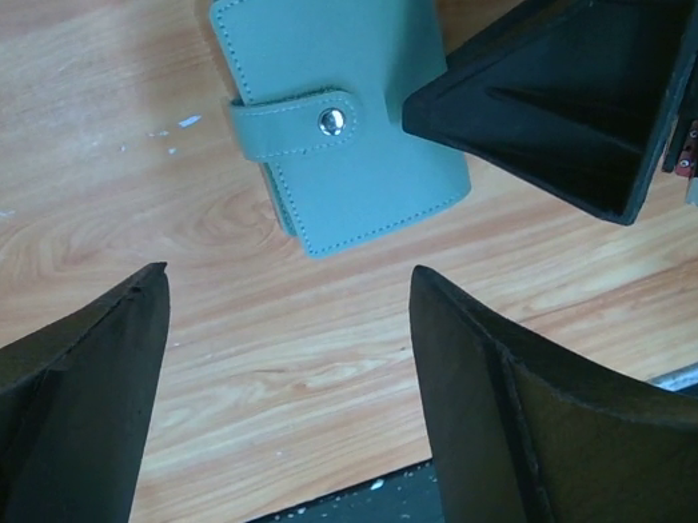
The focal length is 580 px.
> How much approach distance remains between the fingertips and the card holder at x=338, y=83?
Something like 83 millimetres.
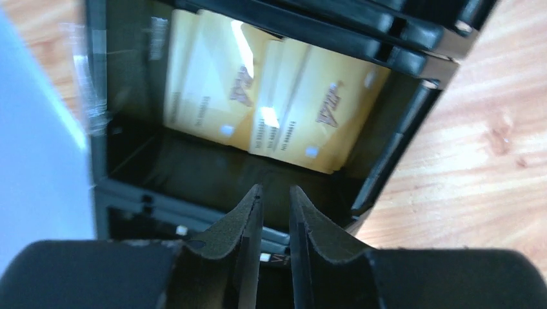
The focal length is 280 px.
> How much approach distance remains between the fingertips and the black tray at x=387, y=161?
Something like 26 millimetres.
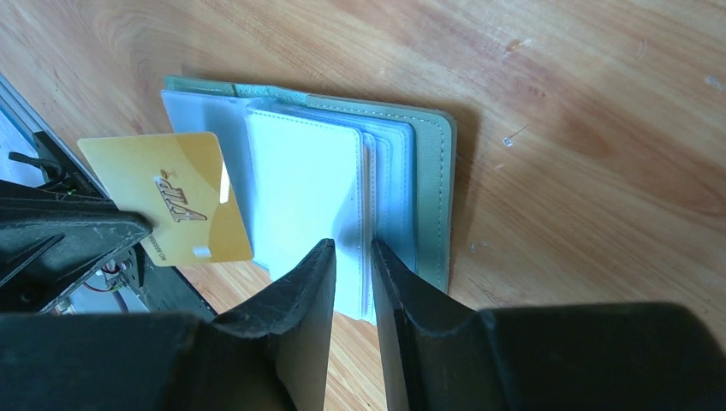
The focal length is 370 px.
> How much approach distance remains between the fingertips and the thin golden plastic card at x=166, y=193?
Something like 29 millimetres.
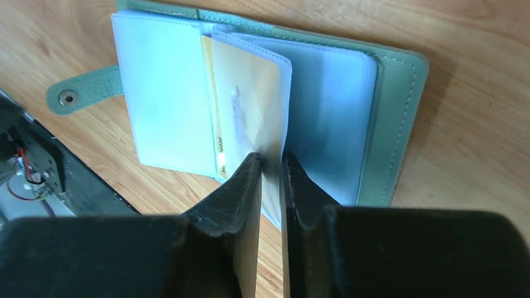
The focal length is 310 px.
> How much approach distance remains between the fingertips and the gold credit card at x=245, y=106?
Something like 14 millimetres.
